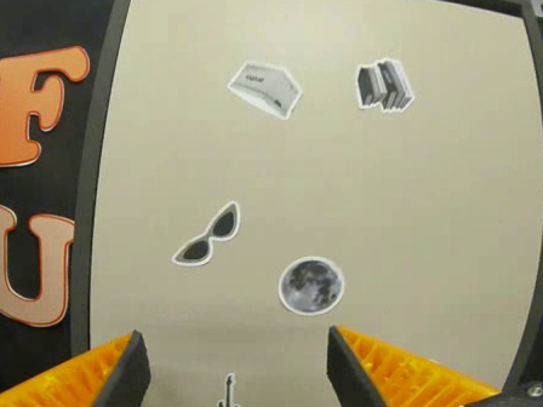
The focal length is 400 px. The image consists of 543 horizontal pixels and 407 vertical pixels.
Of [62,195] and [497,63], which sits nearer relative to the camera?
[497,63]

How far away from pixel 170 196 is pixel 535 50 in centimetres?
35.6

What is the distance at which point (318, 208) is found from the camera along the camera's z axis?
270 mm

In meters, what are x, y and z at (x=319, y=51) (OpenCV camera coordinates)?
(0.039, -0.130, 0.275)

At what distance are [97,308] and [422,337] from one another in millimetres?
245

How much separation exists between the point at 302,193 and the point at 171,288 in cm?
11.9

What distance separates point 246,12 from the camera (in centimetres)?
27.5

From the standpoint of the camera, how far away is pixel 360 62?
27.6cm

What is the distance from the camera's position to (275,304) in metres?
0.267

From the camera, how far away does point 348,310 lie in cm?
26.9

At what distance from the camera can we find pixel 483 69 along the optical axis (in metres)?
0.279

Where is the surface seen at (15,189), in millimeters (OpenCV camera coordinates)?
(-499, -17, 645)

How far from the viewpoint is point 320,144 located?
10.70 inches

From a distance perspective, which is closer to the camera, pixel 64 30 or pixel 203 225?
pixel 203 225

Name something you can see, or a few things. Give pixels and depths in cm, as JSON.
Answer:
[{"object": "door", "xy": [318, 198], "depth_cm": 27.0}]

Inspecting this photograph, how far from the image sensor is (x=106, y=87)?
269mm

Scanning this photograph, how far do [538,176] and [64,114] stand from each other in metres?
0.761
